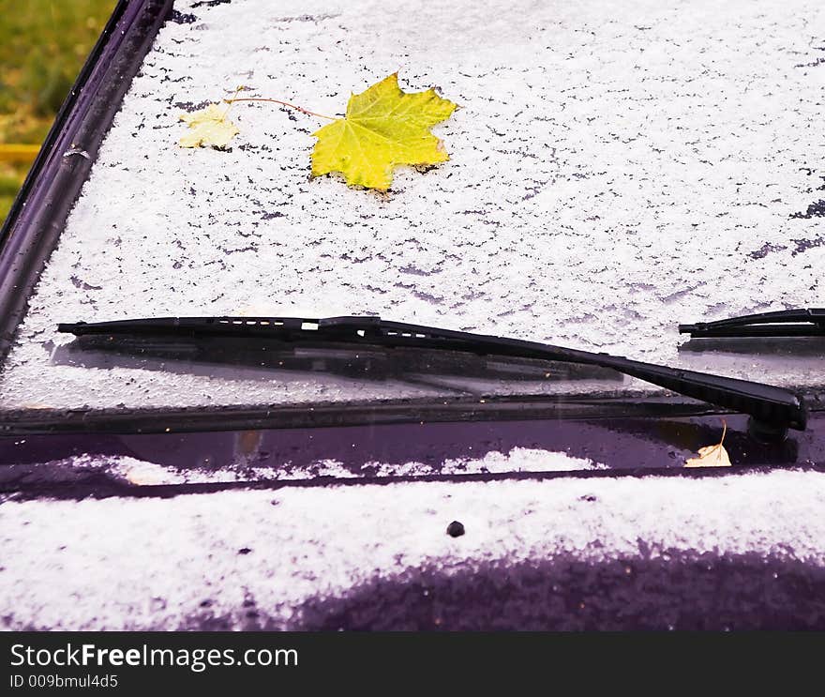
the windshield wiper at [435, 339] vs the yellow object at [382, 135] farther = yellow object
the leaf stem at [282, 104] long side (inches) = 4.2
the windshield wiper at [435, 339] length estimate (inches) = 22.0
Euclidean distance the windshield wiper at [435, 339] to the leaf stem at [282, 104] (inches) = 13.7
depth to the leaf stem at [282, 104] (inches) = 44.4
